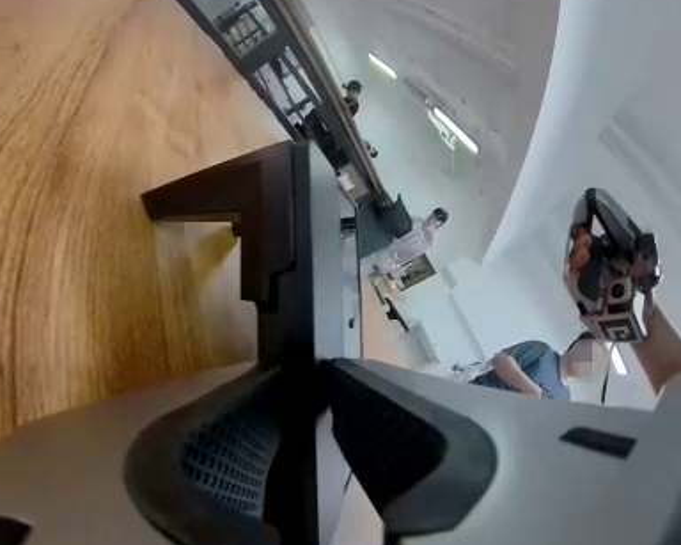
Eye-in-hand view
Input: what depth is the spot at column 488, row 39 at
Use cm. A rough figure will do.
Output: That's 231 centimetres.
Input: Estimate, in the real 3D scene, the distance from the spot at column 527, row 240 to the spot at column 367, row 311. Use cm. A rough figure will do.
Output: Estimated: 450 centimetres.
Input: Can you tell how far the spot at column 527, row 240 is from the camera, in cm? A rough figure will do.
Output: The camera is 393 centimetres from the spot at column 527, row 240.
